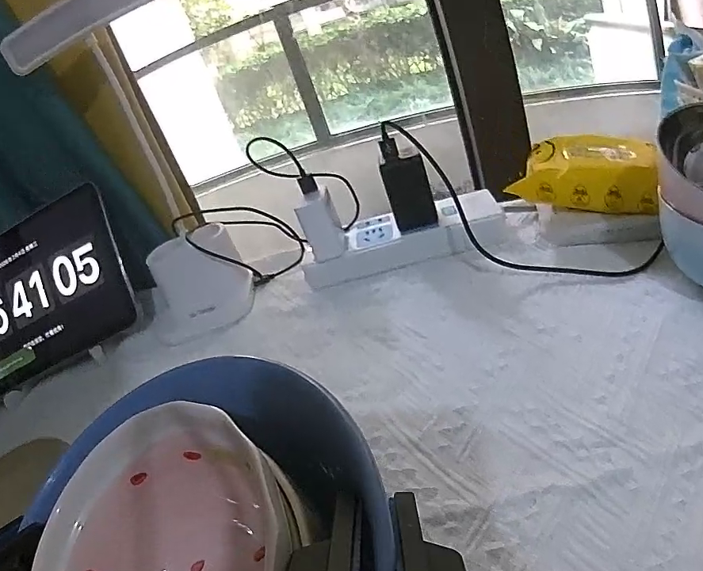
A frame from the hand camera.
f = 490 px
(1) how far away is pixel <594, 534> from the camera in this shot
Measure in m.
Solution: roughly 0.175 m
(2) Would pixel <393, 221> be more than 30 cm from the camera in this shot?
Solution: yes
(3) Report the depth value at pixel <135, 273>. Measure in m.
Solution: roughly 0.537 m
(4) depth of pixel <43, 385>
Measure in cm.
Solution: roughly 46.7 cm
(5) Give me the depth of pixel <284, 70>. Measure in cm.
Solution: roughly 184.9 cm
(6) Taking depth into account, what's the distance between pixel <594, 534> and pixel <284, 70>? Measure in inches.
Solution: roughly 78.0 in
